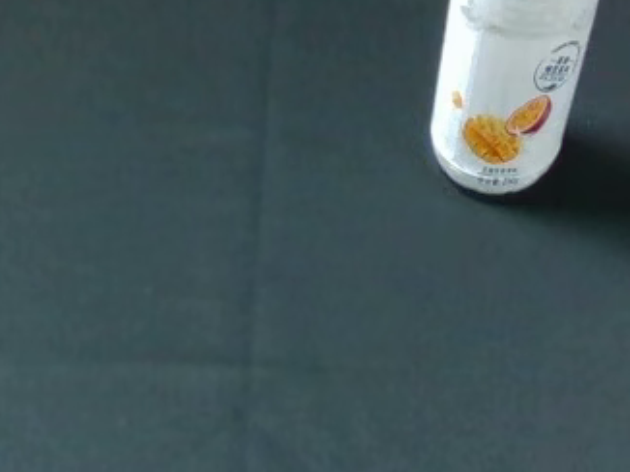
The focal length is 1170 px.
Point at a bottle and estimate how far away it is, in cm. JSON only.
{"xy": [515, 62], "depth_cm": 40.0}
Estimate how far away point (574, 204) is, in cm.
45.2
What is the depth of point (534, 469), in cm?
39.0
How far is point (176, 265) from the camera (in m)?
0.43
